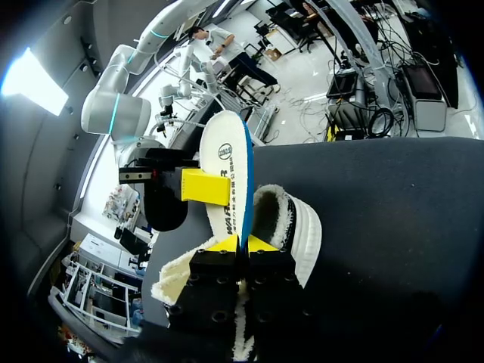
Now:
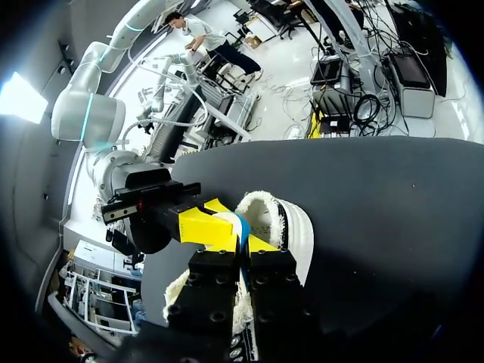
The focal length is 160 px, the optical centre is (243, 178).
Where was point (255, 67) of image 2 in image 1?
[274, 80]
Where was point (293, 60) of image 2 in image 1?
[312, 74]
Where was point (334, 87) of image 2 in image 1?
[349, 100]
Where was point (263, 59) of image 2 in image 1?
[283, 72]
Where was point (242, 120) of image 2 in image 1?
[260, 132]
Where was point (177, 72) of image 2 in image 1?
[198, 81]
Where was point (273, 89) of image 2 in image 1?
[291, 102]
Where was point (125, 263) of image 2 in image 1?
[130, 262]
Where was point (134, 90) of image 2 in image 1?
[156, 94]
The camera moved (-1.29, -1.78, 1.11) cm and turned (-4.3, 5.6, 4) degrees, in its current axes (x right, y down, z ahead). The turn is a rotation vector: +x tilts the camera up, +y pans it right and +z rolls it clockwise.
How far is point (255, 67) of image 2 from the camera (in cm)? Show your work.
Same point in image 1: (274, 80)
Lens distortion: too large to triangulate
Depth ≈ 201.0 cm
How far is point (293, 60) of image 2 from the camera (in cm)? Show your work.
Same point in image 1: (312, 74)
Lens distortion: too large to triangulate
Depth ≈ 168.8 cm
